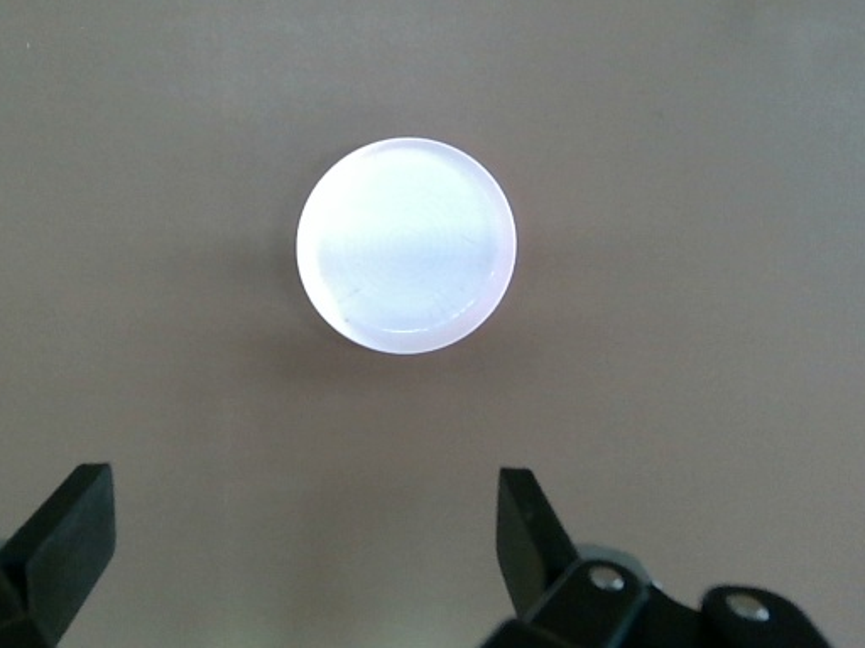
Input: Looking at the picture, what's the actual width of the white plate near <406, 247>? No need to be exact.
Output: 18 centimetres.
Input: From the camera, how far is the white plate near <406, 247>? No need to be exact.
Output: 57 centimetres.
